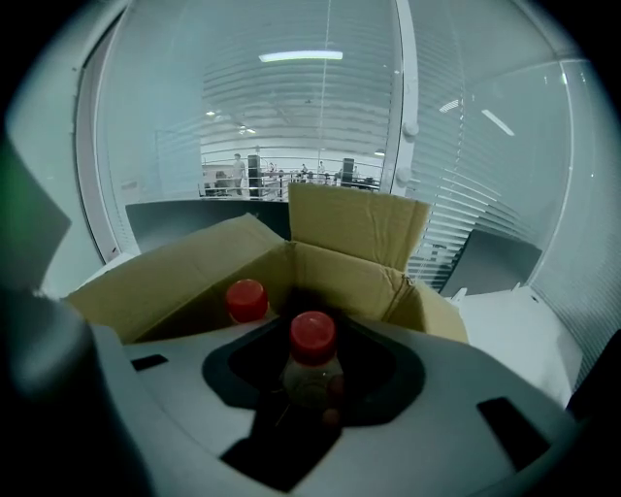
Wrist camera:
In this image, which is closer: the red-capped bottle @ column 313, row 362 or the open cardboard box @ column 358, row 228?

the red-capped bottle

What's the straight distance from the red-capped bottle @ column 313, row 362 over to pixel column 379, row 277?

around 138 millimetres

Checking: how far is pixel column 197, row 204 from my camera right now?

around 292 millimetres

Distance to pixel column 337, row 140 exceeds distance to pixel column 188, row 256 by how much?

around 126 millimetres

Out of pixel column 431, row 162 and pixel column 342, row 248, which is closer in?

pixel column 342, row 248

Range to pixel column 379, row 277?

around 182 millimetres

